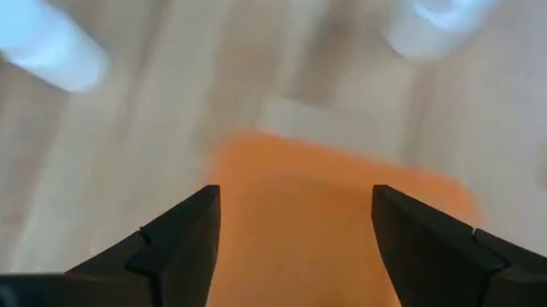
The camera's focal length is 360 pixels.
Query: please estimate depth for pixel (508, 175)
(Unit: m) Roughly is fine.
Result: I'd estimate 0.23 metres.
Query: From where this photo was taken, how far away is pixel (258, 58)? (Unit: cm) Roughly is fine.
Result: That's 25 centimetres.
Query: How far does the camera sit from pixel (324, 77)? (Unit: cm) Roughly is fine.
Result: It's roughly 24 centimetres from the lens.
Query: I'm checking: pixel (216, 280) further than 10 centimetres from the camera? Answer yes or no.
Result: yes
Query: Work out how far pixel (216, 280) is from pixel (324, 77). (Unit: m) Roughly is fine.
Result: Looks like 0.15 metres.
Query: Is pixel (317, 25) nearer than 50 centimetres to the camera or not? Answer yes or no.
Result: yes
